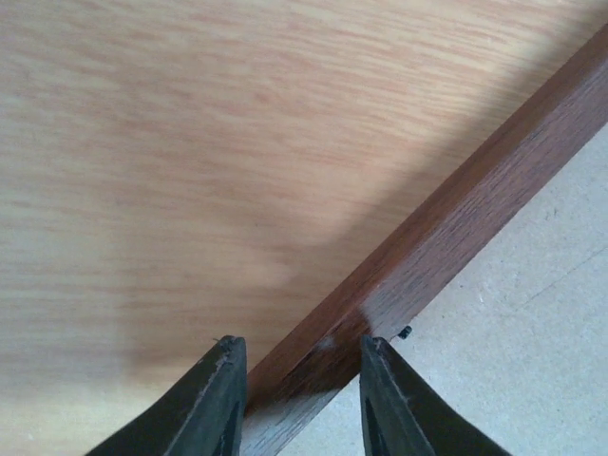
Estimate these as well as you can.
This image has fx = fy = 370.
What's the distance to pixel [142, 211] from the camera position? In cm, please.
around 9.4 centimeters
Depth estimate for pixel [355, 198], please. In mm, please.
around 106 millimeters
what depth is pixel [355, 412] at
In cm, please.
around 11.1 centimeters
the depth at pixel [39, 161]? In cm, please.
around 8.7 centimeters
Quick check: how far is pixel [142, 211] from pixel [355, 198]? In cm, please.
around 5.7 centimeters
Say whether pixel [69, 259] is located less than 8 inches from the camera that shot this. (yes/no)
yes
